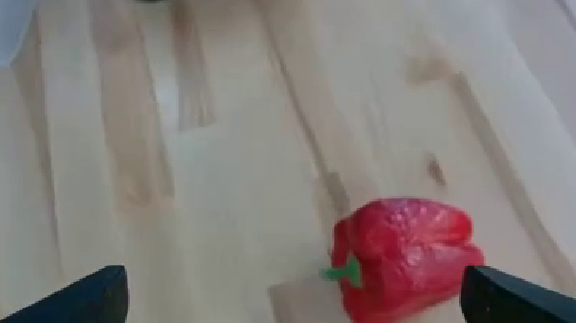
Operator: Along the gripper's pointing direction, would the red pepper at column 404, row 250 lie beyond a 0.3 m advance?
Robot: no
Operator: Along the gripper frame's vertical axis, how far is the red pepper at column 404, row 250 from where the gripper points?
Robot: Move 0.047 m down.
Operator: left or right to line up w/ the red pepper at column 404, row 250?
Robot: Confirmed: right.
